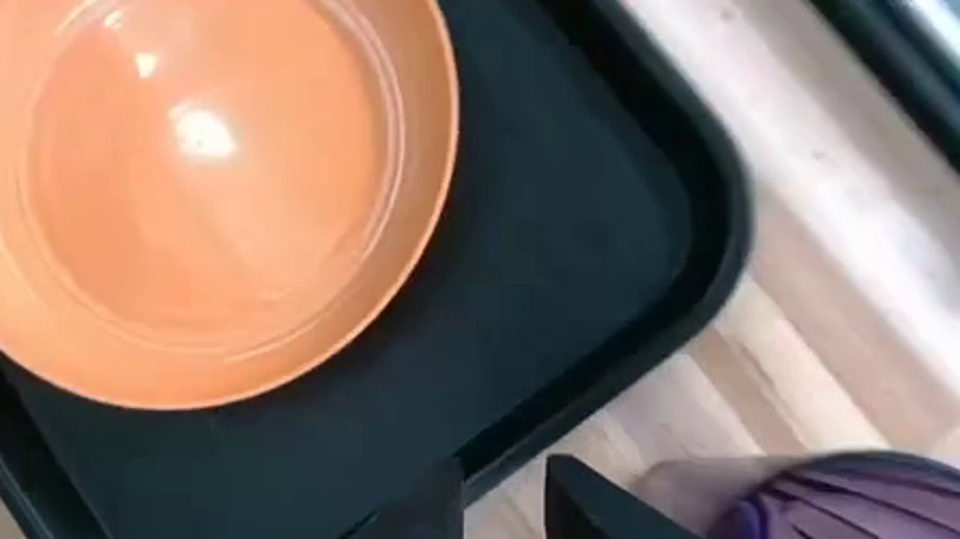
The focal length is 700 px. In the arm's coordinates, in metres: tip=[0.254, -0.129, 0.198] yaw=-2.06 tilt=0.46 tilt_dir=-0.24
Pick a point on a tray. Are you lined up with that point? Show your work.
Tray: pixel (181, 510)
Going straight down, the gripper lands at: (522, 446)
Offset right in the image ≈ -0.162 m
Offset up in the image ≈ -0.032 m
Image right, in the arm's axes = (cos(yaw), sin(yaw)) = (cos(-2.06), sin(-2.06)) = (-0.470, -0.883)
Image up, in the arm's axes = (-sin(yaw), cos(yaw)) = (0.883, -0.470)
Move = offset right · image right + offset up · image up = -0.162 · (-0.470, -0.883) + (-0.032) · (0.883, -0.470) = (0.048, 0.158) m
Goal = tip + move = (0.254, -0.129) + (0.048, 0.158) = (0.302, 0.029) m
Length of the move = √(0.048² + 0.158²) = 0.165 m
Lined up (within 0.02 m)? 0.165 ≥ 0.02, so no
